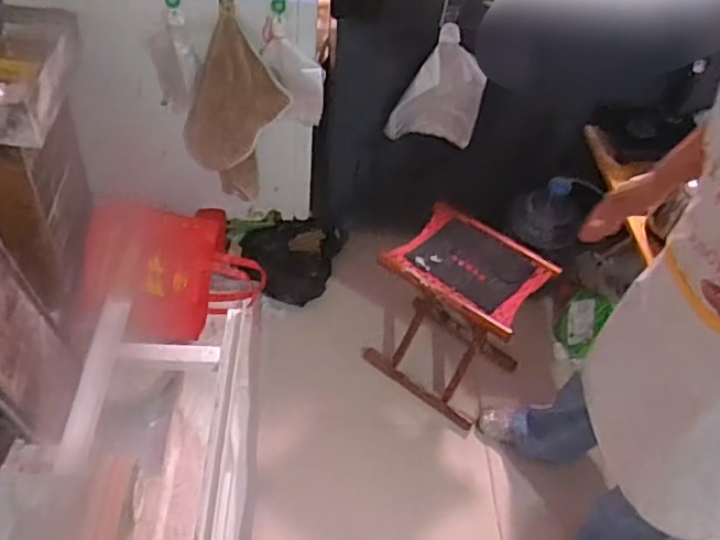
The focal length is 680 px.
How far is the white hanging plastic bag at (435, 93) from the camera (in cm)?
169.4
